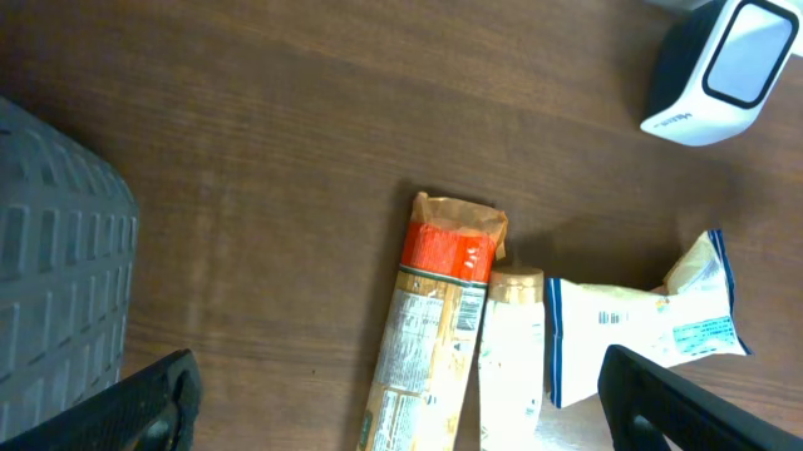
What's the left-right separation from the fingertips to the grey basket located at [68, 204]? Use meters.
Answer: left: 0.155 meters
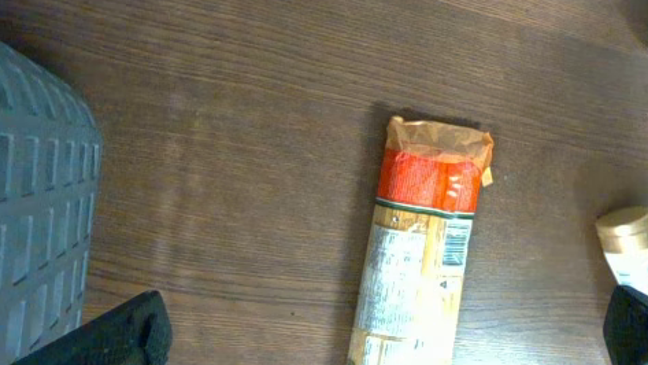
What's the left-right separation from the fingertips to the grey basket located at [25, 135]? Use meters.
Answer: left: 0.156 meters
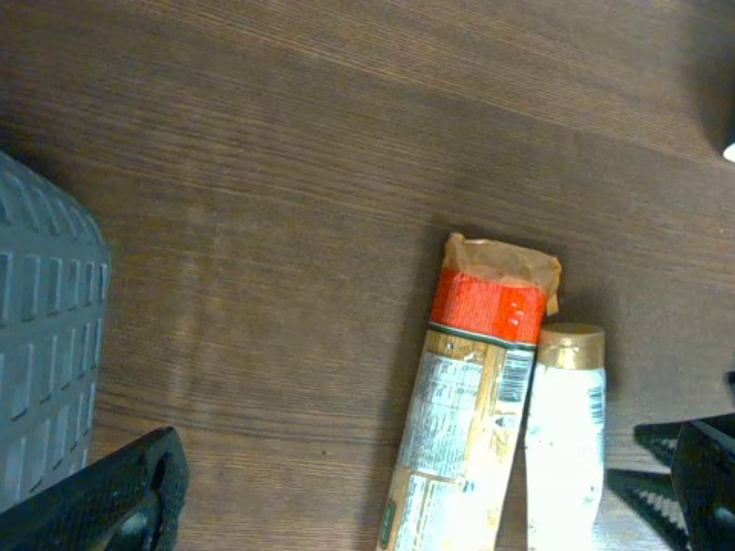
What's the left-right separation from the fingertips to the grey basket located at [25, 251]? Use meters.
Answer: left: 0.156 meters
